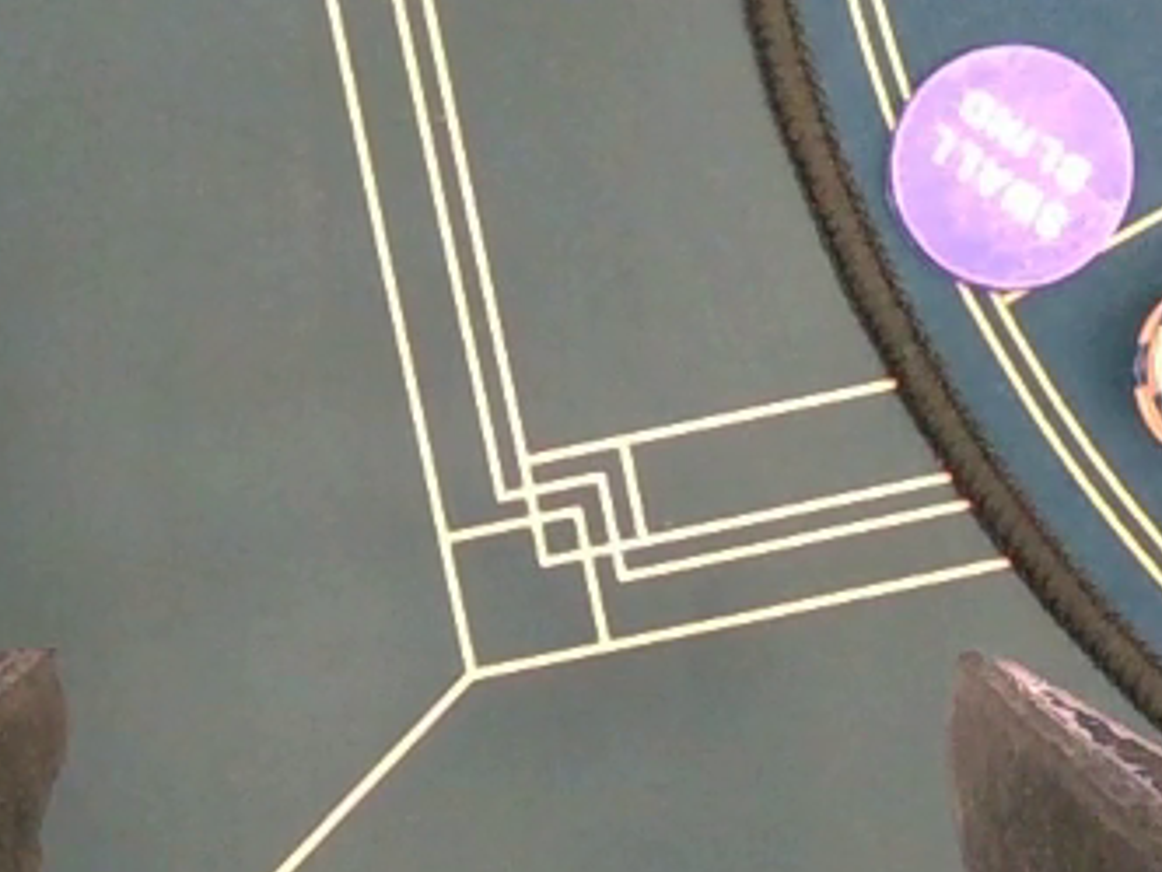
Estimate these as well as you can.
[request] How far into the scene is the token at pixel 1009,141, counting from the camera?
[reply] about 29.4 cm
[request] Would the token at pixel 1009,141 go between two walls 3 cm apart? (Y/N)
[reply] N
